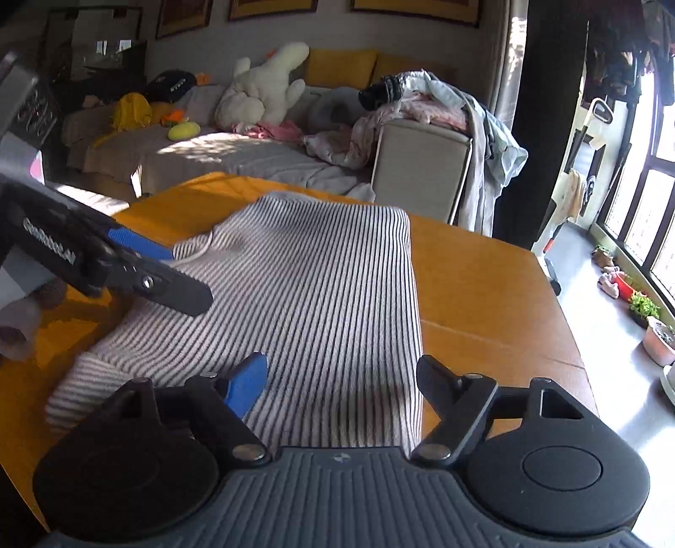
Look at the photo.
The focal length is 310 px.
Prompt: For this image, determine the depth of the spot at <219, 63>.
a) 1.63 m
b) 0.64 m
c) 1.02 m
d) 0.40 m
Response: a) 1.63 m

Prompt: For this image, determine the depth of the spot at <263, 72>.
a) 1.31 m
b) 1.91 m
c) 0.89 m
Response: a) 1.31 m

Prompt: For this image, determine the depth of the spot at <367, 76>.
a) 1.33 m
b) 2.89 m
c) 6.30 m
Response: a) 1.33 m

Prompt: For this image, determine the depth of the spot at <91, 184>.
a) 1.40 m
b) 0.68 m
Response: a) 1.40 m

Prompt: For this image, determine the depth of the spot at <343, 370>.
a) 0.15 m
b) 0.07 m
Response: a) 0.15 m

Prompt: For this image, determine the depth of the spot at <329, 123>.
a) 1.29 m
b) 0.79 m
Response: a) 1.29 m

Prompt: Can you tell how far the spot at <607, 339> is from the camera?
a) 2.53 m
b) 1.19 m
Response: b) 1.19 m

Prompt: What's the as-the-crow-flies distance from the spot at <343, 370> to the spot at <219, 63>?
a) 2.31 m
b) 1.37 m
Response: a) 2.31 m

